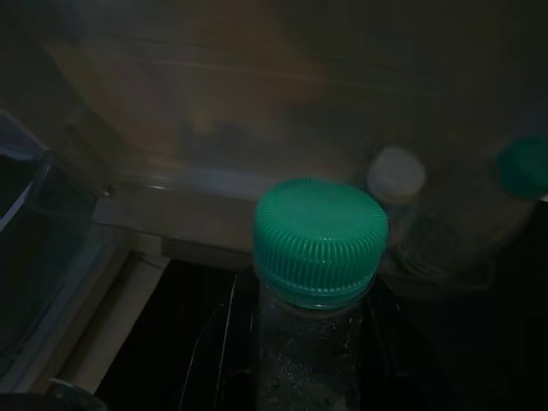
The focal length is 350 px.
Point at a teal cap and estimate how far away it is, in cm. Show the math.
Location: (320, 233)
Edges: (254, 234), (381, 255)
Span in the image = √((381 - 254)² + (255 - 234)²) = 129 px
Actual span ≈ 2.6 cm
Distance from the camera = focal length · actual span / span in the image = 350 · 2.6 / 129 = 7.1 cm
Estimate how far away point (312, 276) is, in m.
0.066
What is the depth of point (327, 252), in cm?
6.5
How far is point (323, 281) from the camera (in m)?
0.067
